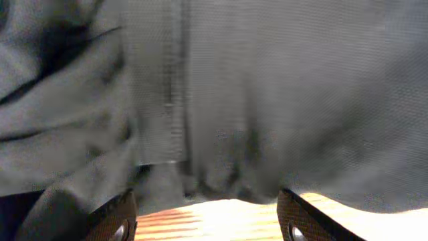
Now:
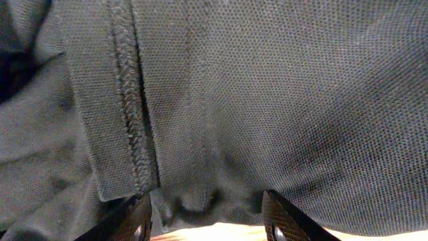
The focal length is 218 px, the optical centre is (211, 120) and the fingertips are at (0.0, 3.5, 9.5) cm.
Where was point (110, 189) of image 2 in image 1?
[148, 155]
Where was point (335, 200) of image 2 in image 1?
[351, 182]
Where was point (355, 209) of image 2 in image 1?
[370, 190]
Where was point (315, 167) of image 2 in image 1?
[335, 146]
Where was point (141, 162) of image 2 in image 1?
[177, 130]
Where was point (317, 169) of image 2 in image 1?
[337, 148]
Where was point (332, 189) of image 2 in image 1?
[350, 170]
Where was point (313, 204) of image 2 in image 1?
[329, 184]
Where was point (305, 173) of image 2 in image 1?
[324, 154]
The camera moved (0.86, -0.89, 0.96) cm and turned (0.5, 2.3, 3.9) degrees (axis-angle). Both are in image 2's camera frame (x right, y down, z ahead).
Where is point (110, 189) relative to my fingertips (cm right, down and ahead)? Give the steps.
Same point in image 1: (148, 155)
Lens distortion: small
Corrected for the turn = (148, 155) rotated by (-0.5, -2.3, -3.9) degrees = (141, 162)
Parallax in x = 141 - 110 = 31 px
Pixels from centre = 141 - 211 = -70 px
Depth = (focal length × move right - pixels from centre × move ahead) / parallax = (218 × 0.86 - (-70) × 0.96) / 31 = (187.48 - (-67.2)) / 31 = 254.68 / 31 = 8.2 cm
Right of the camera = (x - centre x) × depth / focal length = (110 - 211) × 8.2 / 218 = -3.8 cm
Down from the camera = (y - centre y) × depth / focal length = (189 - 120) × 8.2 / 218 = 2.6 cm
From the fingertips = (right, down, depth) - fingertips = (-3.8, 2.6, 8.2) - (0.0, 3.5, 9.5) = (-3.8, -0.9, -1.3) cm
Would the fingertips close on that exact spot? maybe
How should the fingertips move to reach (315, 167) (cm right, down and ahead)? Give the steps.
Same point in image 1: (335, 146)
Lens distortion: small
Corrected for the turn = (335, 146) rotated by (-0.5, -2.3, -3.9) degrees = (325, 139)
Parallax in y = 139 - 167 = -28 px
Pixels from centre = 139 - 120 = 19 px
Depth = (focal length × move down - pixels from centre × move ahead) / parallax = (218 × (-0.89) - 19 × 0.96) / (-28) = (-194.02 - 18.24) / (-28) = -212.26 / (-28) = 7.6 cm
Right of the camera = (x - centre x) × depth / focal length = (315 - 211) × 7.6 / 218 = 3.6 cm
Down from the camera = (y - centre y) × depth / focal length = (167 - 120) × 7.6 / 218 = 1.6 cm
From the fingertips = (right, down, depth) - fingertips = (3.6, 1.6, 7.6) - (0.0, 3.5, 9.5) = (3.6, -1.9, -1.9) cm
Would the fingertips close on that exact spot? no
